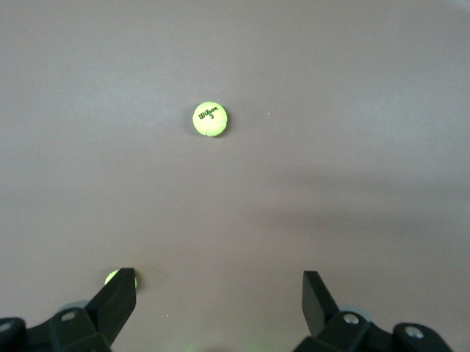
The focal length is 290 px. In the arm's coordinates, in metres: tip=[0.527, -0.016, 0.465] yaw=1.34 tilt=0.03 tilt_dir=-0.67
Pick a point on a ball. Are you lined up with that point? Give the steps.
Ball: at (209, 116)
Where the gripper would land: (235, 182)
Error right in the image: about -0.048 m
Error up in the image: about 0.138 m
Image right, in the arm's axes = (cos(yaw), sin(yaw)) = (cos(1.34), sin(1.34)) = (0.229, 0.973)
Image up, in the arm's axes = (-sin(yaw), cos(yaw)) = (-0.973, 0.229)
Move = error right * image right + error up * image up = -0.048 * (0.229, 0.973) + 0.138 * (-0.973, 0.229) = (-0.145, -0.015) m
Target = tip + move = (0.527, -0.016) + (-0.145, -0.015) = (0.382, -0.031) m
Length of the move = sqrt((-0.145)^2 + (-0.015)^2) = 0.146 m
Lined up (within 0.02 m)? 0.146 >= 0.02, so no
